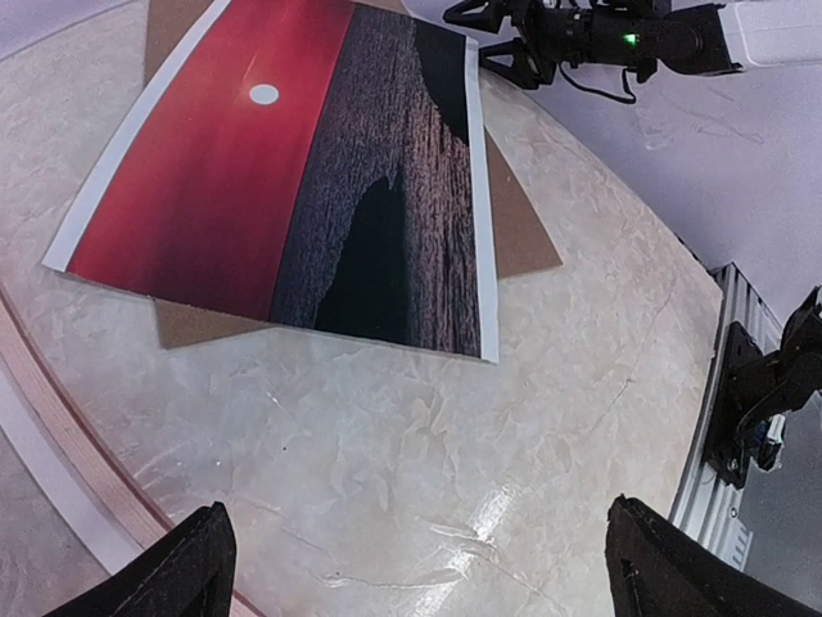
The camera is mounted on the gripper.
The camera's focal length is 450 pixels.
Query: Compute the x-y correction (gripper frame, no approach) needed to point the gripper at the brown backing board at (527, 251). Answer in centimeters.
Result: Right: 9.3 centimeters, then down: 2.8 centimeters
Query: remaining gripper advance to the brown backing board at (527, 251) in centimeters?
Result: 27.8 centimeters
